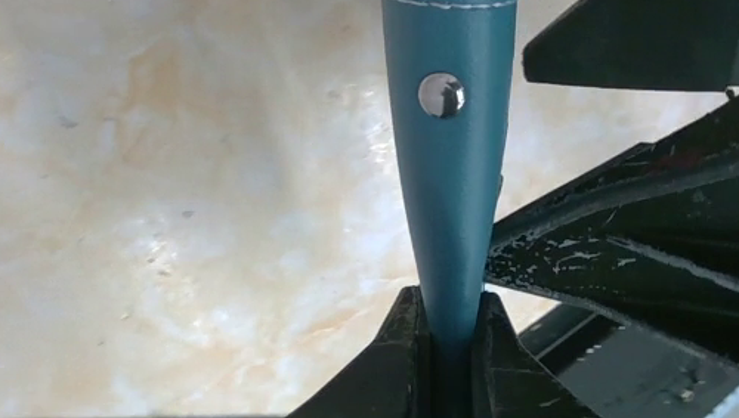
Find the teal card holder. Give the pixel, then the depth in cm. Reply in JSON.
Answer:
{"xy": [450, 166], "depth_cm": 9.5}

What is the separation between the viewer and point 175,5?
0.692 ft

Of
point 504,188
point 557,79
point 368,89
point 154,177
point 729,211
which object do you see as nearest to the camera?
point 729,211

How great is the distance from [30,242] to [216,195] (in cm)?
5.8

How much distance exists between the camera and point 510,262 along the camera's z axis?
139 millimetres

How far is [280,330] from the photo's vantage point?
257 millimetres

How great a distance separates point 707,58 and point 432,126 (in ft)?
0.410

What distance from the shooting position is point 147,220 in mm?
225

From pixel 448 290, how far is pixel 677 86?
0.124m

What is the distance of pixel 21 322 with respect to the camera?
21.9cm

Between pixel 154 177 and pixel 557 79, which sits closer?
pixel 557 79

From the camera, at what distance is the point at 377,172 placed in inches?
10.04

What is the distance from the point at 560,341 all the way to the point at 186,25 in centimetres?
23.7

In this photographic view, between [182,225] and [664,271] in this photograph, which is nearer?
[664,271]

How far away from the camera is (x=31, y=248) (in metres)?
0.214

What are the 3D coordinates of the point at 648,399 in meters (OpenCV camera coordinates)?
(0.167, 0.115, 0.362)

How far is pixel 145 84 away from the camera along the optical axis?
0.214 meters

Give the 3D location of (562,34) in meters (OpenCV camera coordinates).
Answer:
(0.057, -0.052, 0.185)
